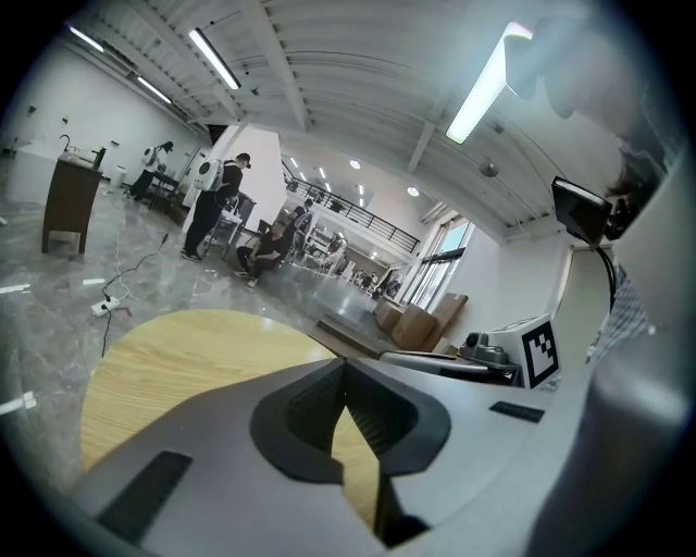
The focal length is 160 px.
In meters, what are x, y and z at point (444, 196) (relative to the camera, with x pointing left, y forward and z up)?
(-1.447, 1.998, 1.195)

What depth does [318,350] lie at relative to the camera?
1.558ft

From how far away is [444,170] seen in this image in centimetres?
180.4

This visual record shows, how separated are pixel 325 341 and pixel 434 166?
2.732 metres

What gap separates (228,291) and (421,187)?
2.974 meters

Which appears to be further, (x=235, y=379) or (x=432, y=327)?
(x=432, y=327)

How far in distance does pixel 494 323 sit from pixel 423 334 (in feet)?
3.469

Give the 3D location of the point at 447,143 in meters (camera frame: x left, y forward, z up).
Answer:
(-1.191, 1.369, 1.565)

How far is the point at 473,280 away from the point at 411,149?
220.2 cm

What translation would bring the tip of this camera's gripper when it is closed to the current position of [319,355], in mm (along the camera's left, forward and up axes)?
(80, 347, -172)

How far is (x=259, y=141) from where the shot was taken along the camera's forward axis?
9.629 ft

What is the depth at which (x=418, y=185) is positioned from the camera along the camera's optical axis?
2.123m

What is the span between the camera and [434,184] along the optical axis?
1.992 metres

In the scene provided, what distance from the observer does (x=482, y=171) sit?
3.716 ft

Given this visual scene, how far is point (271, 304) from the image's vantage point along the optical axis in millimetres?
2095

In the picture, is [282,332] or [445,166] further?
[445,166]

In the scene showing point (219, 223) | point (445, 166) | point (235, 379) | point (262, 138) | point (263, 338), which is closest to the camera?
point (235, 379)

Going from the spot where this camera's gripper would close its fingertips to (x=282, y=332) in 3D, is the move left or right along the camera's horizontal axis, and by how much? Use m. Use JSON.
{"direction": "left", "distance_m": 0.192}

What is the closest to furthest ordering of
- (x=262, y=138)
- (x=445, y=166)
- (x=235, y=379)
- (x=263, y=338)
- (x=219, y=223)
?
(x=235, y=379)
(x=263, y=338)
(x=445, y=166)
(x=219, y=223)
(x=262, y=138)

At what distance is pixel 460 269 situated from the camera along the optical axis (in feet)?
9.056

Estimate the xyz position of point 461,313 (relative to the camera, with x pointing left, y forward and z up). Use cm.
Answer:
(-180.4, 216.8, -53.0)

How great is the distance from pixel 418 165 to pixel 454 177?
0.538m

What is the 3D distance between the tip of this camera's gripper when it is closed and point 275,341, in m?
0.375

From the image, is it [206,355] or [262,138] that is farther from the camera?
[262,138]

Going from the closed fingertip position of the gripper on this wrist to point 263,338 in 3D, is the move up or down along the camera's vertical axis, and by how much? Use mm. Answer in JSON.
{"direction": "down", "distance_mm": 103}

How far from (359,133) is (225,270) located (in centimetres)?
286.5

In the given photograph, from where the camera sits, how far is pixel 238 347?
0.315m
